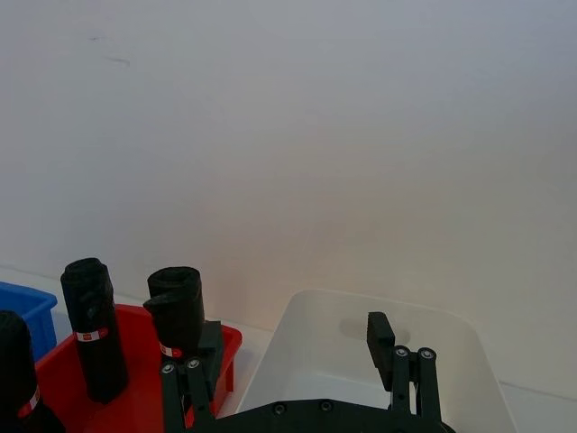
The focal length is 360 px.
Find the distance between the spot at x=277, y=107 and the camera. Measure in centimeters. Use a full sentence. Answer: From the lens, the spot at x=277, y=107 is about 40.0 centimeters away.
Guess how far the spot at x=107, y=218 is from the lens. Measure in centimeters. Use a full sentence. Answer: The distance from the camera to the spot at x=107, y=218 is 52.4 centimeters.
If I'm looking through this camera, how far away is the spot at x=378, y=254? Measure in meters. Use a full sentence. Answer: Seen from the camera, the spot at x=378, y=254 lies at a depth of 0.427 meters.
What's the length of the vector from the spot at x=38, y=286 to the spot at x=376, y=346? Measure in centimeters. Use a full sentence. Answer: Between the spot at x=38, y=286 and the spot at x=376, y=346, the distance is 63.1 centimeters.
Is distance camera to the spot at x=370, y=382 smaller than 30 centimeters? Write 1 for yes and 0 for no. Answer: 0
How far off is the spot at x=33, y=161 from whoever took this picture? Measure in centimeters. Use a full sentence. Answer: The range from the camera to the spot at x=33, y=161 is 52.2 centimeters.
